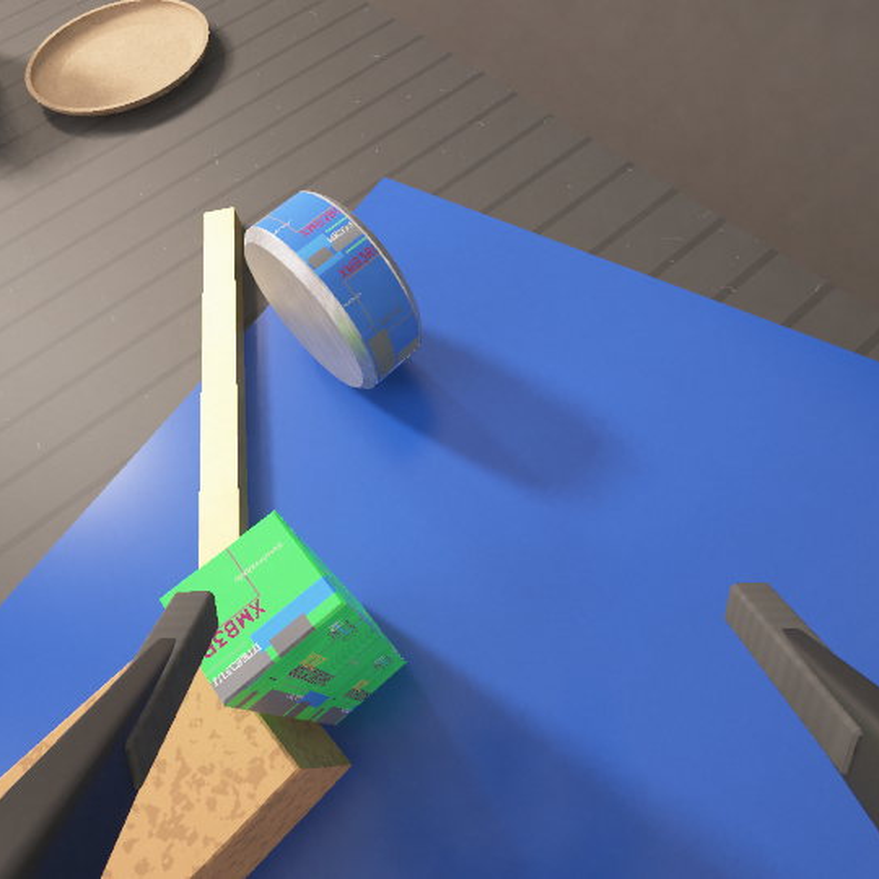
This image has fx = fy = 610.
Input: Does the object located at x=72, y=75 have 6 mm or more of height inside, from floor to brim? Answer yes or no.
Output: yes
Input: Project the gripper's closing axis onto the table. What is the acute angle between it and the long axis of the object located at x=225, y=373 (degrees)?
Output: 82
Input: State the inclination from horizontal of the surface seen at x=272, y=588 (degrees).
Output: 0
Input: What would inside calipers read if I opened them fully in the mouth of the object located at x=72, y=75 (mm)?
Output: 128
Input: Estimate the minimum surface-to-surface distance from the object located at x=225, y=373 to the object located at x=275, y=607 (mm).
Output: 21
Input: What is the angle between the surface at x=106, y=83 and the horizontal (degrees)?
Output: 0
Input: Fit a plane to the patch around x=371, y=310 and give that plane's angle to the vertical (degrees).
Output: 32
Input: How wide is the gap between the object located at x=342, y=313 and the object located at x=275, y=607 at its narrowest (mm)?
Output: 87
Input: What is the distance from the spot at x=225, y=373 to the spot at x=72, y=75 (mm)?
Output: 321
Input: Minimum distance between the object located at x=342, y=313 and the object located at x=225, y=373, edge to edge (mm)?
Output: 26
